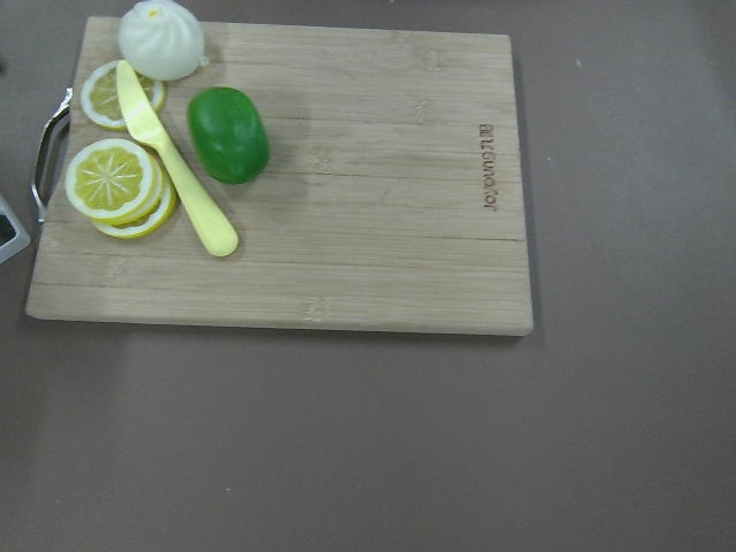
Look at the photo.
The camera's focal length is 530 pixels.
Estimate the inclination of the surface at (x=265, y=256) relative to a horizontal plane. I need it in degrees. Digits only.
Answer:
1
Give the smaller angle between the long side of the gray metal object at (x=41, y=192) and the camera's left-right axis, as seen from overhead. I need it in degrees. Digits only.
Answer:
89
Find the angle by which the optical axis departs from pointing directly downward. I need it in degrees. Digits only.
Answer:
17
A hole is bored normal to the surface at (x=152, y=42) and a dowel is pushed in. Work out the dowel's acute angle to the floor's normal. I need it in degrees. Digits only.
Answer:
40
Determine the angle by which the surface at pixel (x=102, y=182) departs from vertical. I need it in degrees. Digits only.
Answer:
88
